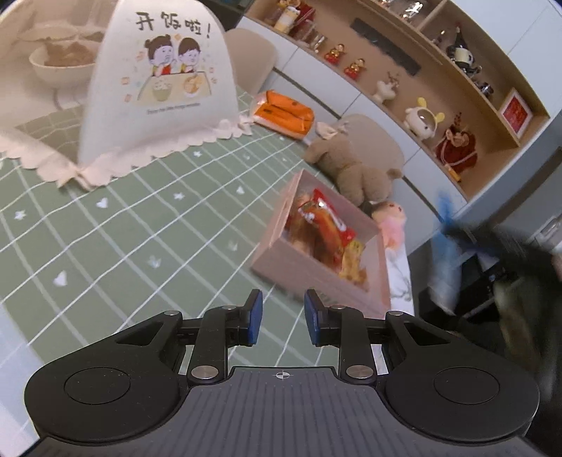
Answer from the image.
For the point at 393,226 and the point at 91,92, how much farther from the camera is the first? Use mm.
362 millimetres.
please estimate depth for the point at 201,322
Use mm.
93 millimetres.
Looking at this photo, what's the depth of the point at 168,337? Use mm.
74 millimetres.
How far from the camera would you say the point at 220,358 is? Use mm.
66 millimetres.
Who's closer to the camera, the point at 448,110 or the point at 241,104?
The point at 241,104.
Find the distance between the point at 448,110 and the point at 201,322. Use mm.
1750 millimetres.
Q: distance between the point at 91,92 and the point at 241,104? Use mm.
457 millimetres.
